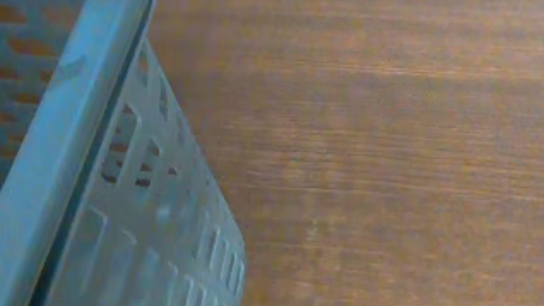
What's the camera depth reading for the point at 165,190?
23.1 cm
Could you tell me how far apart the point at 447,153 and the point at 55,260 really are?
33.6 cm
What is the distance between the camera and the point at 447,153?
41.2 cm
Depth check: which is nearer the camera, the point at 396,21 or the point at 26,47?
The point at 26,47
